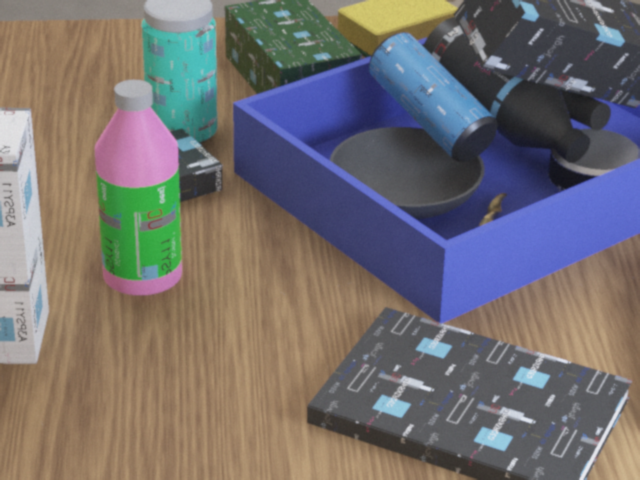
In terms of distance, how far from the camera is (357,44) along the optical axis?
1750 millimetres

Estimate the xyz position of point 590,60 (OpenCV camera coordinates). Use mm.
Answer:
(248, -165, 1490)

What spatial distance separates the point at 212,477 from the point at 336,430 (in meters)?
0.10

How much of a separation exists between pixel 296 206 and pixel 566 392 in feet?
1.12

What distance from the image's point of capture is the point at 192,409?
124.6cm

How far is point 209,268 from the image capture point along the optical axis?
140.7 cm

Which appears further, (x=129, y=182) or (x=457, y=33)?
(x=457, y=33)

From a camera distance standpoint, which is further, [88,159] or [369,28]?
[369,28]

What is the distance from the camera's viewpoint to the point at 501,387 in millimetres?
1248

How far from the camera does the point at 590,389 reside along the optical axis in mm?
1248

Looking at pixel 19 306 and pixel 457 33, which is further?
pixel 457 33

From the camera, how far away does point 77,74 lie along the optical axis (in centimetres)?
170.3

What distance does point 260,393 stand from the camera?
4.147 ft

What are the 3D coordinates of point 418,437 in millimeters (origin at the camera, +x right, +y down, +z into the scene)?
(73, 146, 1197)

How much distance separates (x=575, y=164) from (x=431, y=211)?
0.15 m

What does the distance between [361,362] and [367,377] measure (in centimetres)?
1.9

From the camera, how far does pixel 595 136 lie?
153.6cm
